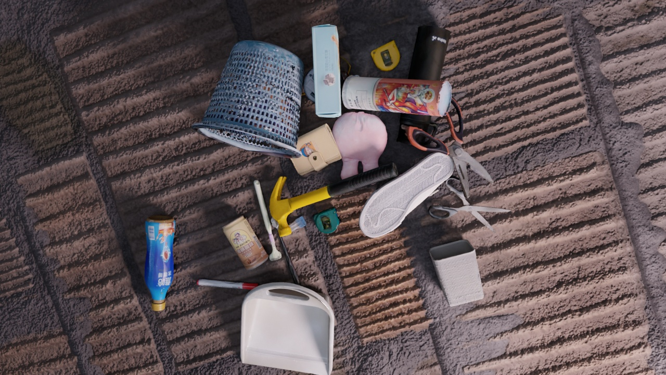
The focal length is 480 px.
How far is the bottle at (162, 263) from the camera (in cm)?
110.5
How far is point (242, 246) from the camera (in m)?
1.06
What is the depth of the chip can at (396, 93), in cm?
96.7
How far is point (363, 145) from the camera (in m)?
1.01
